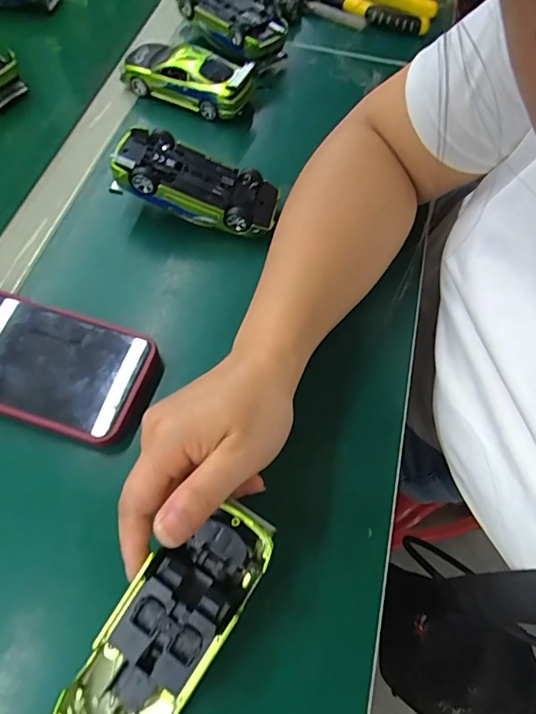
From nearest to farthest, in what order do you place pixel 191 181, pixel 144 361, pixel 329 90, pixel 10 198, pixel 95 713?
1. pixel 95 713
2. pixel 144 361
3. pixel 191 181
4. pixel 10 198
5. pixel 329 90

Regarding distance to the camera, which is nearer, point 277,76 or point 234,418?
point 234,418

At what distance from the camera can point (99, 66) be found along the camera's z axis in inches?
25.21

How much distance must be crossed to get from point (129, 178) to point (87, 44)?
0.361 metres

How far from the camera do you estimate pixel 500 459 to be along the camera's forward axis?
0.860 ft

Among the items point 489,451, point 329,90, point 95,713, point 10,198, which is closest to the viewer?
point 95,713

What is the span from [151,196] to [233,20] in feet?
0.737

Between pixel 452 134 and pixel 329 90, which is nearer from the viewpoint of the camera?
pixel 452 134

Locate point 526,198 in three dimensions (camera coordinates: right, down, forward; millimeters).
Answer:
(142, -87, 252)

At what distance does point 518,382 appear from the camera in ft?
0.805

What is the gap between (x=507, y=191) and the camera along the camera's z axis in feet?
0.874

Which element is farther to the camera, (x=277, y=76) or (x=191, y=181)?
(x=277, y=76)

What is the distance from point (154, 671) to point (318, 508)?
0.125 meters

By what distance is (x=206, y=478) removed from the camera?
22.1 centimetres

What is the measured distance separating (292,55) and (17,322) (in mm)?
392

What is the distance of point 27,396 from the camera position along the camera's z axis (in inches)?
11.68

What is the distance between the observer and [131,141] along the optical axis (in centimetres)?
35.5

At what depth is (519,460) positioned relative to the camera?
0.246 m

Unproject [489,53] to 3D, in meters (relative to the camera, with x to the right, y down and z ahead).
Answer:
(0.125, -0.171, 0.259)

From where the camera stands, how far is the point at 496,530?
0.861ft

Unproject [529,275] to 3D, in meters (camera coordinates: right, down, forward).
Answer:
(0.143, -0.045, 0.251)

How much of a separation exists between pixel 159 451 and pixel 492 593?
20.1 cm

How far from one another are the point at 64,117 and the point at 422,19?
1.312ft
